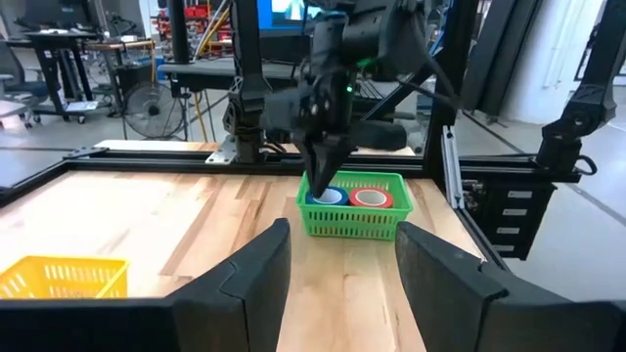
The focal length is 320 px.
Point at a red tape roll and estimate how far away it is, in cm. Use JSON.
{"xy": [371, 198], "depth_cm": 46.5}
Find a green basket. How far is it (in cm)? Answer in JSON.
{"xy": [354, 217], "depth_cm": 43.3}
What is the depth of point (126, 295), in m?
0.326
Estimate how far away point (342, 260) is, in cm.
41.2
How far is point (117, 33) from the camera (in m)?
3.879
